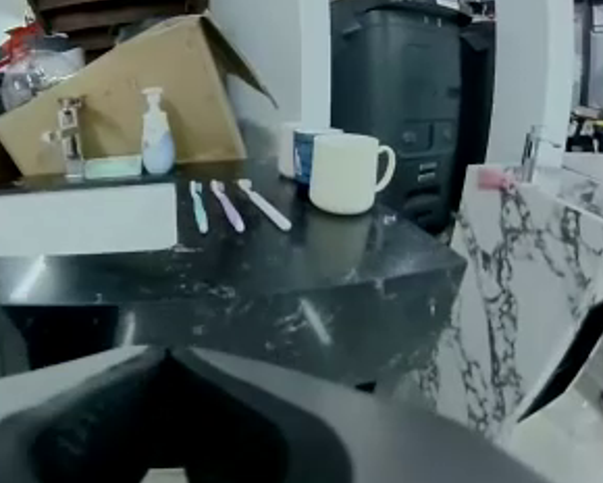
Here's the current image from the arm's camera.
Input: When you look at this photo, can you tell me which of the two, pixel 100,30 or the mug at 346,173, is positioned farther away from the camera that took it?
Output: pixel 100,30
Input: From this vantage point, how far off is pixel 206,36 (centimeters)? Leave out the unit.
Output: 52
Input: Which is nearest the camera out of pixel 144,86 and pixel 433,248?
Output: pixel 433,248
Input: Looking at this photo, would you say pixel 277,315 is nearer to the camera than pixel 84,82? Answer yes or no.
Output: Yes.
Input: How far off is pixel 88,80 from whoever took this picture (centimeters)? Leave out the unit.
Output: 47
